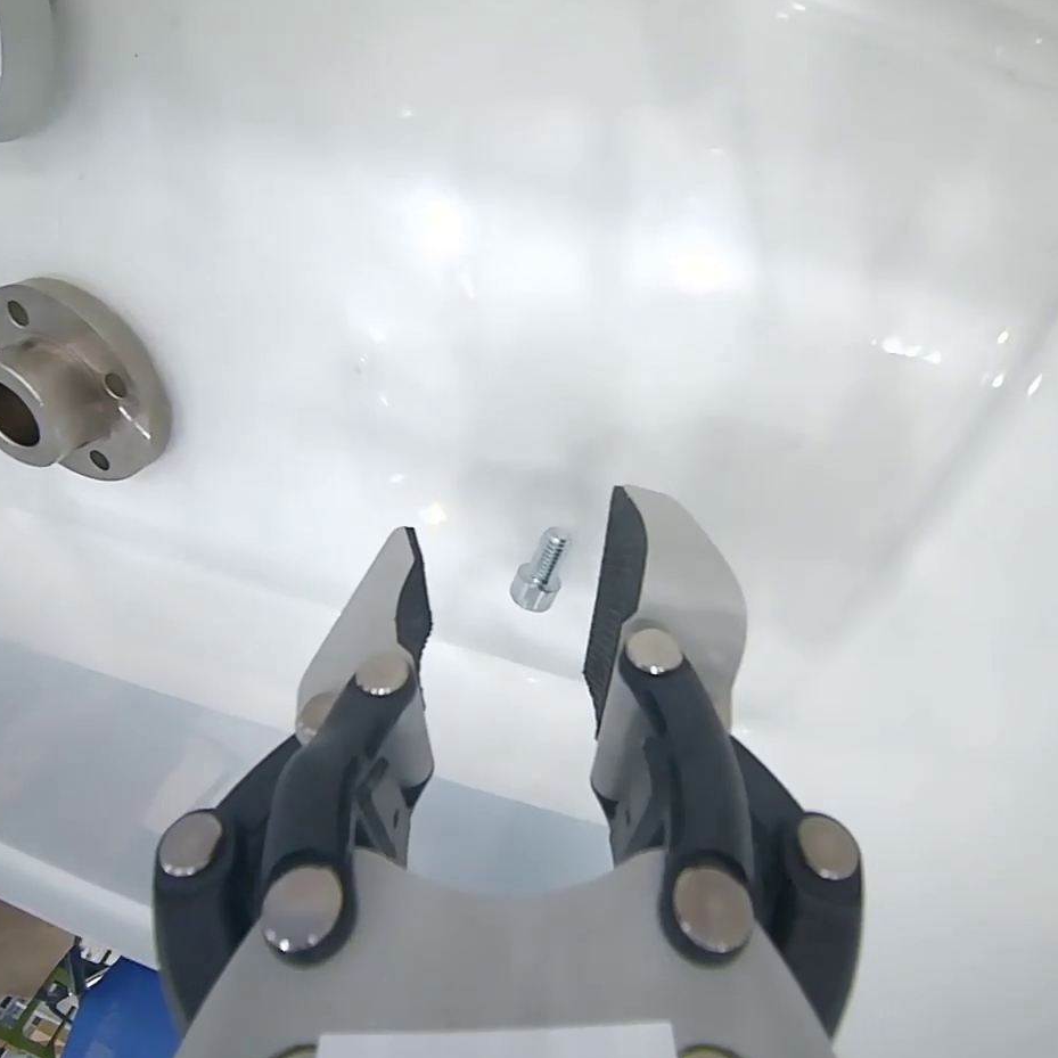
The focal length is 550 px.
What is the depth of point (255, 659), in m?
0.221
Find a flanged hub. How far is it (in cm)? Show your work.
Pixel: (65, 378)
Opposite edges: (48, 466), (96, 297)
Size in the image = sqrt((96 - 48)^2 + (466 - 297)^2) = 176 px
Real size: about 4.8 cm
Depth = focal length * real size / size in the image = 550 * 4.8 / 176 = 15.0 cm
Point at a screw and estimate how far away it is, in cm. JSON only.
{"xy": [541, 571], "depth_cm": 16.2}
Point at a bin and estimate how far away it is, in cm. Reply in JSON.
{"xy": [847, 191], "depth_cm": 9.8}
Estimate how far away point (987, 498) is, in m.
0.123
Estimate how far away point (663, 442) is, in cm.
13.5
